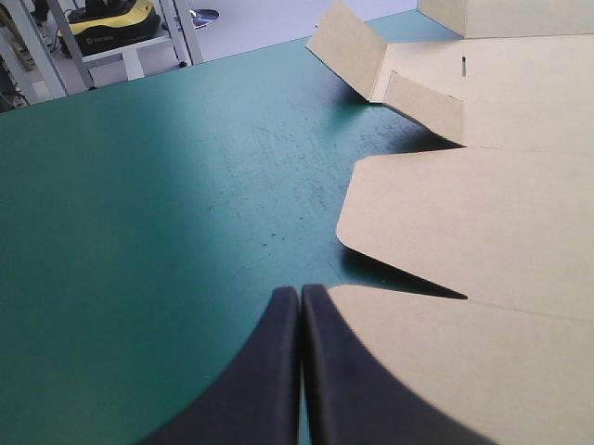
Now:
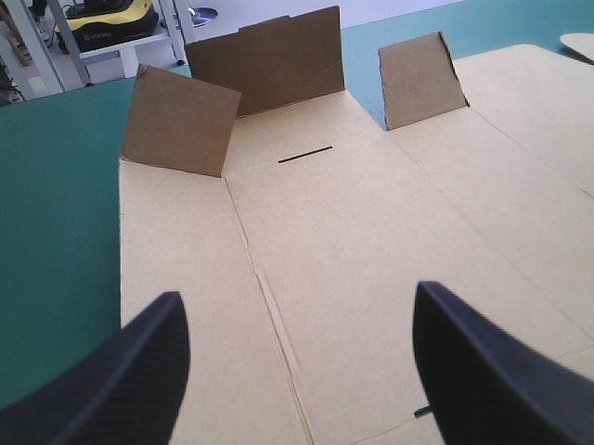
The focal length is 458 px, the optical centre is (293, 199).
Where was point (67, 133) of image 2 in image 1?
[74, 137]
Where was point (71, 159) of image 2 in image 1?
[79, 162]
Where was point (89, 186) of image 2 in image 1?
[98, 189]
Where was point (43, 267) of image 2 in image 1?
[55, 270]
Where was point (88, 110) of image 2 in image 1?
[94, 113]
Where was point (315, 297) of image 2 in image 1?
hidden
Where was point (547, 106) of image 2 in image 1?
[553, 96]
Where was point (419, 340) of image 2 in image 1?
on the gripper
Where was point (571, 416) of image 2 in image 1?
on the gripper
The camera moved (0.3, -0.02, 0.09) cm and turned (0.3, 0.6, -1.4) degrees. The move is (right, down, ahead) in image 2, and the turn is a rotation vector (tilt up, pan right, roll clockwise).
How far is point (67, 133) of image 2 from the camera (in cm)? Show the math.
Same point in image 1: (74, 137)
Lens distortion: small
Corrected for the turn = (74, 137) rotated by (-0.3, -0.6, 1.4) degrees = (70, 134)
Shift in x = 70 - 67 = 3 px, too small to triangulate
Estimated depth ≈ 57.2 cm
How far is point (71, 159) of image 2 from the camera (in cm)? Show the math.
Same point in image 1: (79, 162)
Lens distortion: small
Corrected for the turn = (79, 162) rotated by (-0.3, -0.6, 1.4) degrees = (74, 159)
Shift in x = 74 - 71 = 3 px, too small to triangulate
Estimated depth ≈ 52.2 cm
